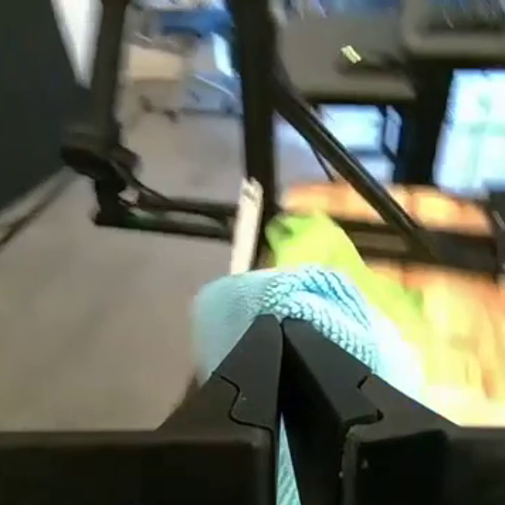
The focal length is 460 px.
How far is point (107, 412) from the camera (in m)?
1.29
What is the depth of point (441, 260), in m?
0.59
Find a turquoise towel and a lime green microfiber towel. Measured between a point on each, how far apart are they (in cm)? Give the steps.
Turquoise towel: at (311, 292), depth ≈ 11.5 cm
Lime green microfiber towel: at (308, 240), depth ≈ 57.4 cm
Gap across the image ≈ 7.3 cm
Depth gap = 57.4 - 11.5 = 45.9 cm
Total distance = √(gap across the image² + depth gap²) = √(7.3² + 45.9²) = 46.5 cm
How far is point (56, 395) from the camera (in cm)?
134.4
